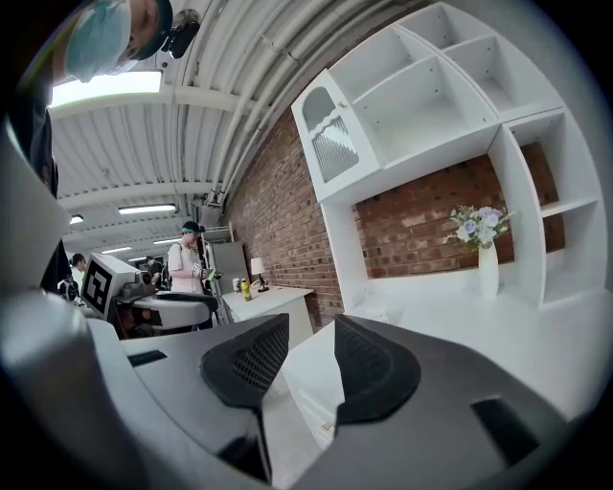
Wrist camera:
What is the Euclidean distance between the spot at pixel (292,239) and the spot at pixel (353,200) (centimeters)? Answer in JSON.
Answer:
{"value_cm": 78.9}
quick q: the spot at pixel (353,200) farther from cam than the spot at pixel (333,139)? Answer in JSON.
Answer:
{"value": true}
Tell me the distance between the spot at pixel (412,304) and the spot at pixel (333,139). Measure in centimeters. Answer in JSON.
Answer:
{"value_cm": 75.7}
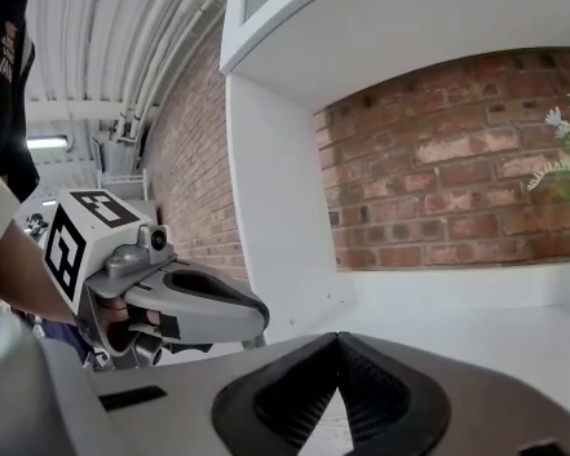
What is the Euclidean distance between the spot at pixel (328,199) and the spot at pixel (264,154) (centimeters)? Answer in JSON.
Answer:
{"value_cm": 26.4}
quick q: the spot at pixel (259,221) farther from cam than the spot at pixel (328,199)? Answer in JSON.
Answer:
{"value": false}
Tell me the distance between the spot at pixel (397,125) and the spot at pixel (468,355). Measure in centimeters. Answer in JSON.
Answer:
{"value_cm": 49.2}
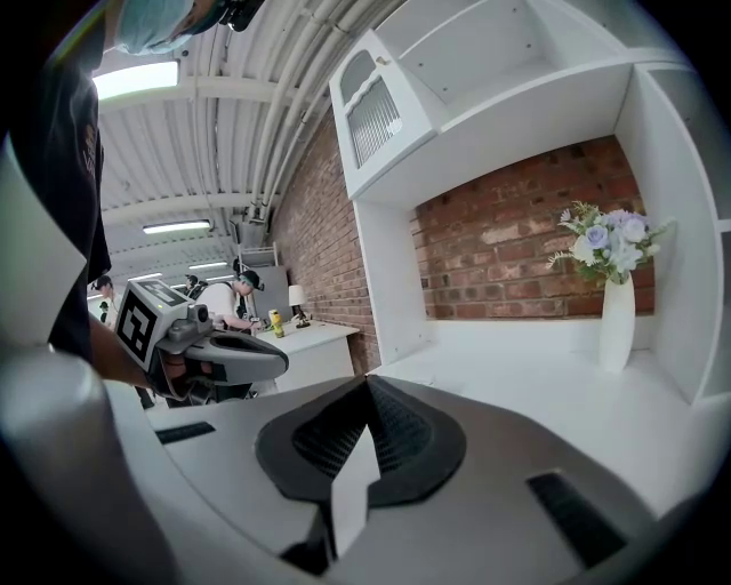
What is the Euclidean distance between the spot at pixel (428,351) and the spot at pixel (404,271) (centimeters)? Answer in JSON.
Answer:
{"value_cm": 28.3}
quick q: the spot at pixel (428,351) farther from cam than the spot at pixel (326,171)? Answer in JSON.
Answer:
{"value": false}
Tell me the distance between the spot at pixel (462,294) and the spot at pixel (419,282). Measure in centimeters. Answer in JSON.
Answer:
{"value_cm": 16.1}
